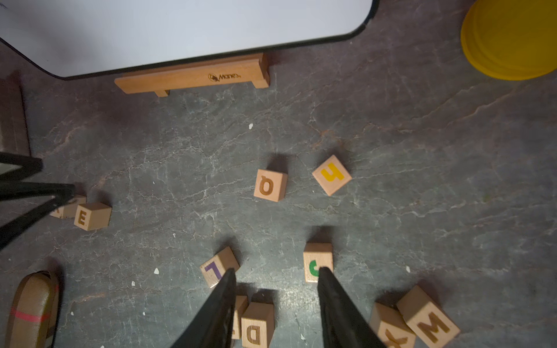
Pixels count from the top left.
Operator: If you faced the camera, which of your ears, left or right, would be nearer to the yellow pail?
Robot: Left.
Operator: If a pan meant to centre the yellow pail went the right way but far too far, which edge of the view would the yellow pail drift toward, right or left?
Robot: Left.
